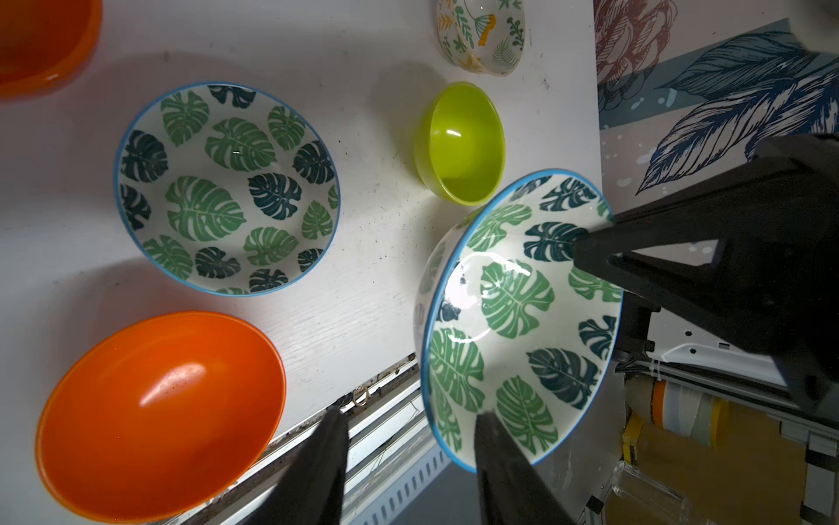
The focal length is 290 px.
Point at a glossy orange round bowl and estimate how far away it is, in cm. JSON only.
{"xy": [161, 414], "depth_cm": 19.2}
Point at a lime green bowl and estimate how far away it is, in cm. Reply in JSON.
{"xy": [459, 143], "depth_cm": 33.1}
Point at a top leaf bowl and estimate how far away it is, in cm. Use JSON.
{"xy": [225, 179], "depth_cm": 21.0}
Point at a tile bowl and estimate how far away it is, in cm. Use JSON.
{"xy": [479, 26], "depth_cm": 36.0}
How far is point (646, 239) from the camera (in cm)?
11.8
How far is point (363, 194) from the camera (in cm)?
29.1
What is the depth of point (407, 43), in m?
0.31
